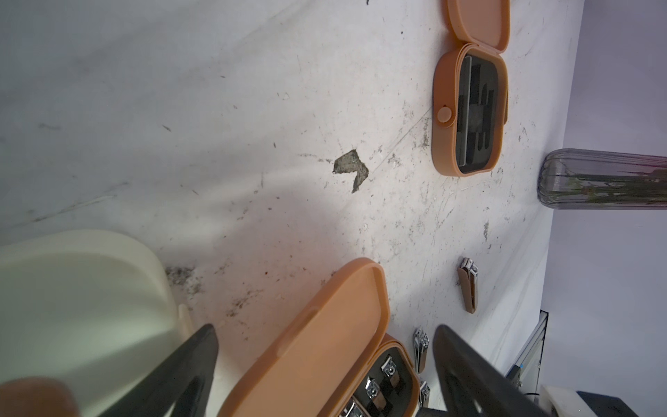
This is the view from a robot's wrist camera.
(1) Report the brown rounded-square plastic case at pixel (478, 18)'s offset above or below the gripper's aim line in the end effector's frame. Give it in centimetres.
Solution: up 13.5
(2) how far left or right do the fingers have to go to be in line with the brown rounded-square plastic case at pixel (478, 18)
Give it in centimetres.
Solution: right 13.9
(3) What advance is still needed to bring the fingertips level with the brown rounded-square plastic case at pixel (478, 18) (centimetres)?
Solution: 20.5
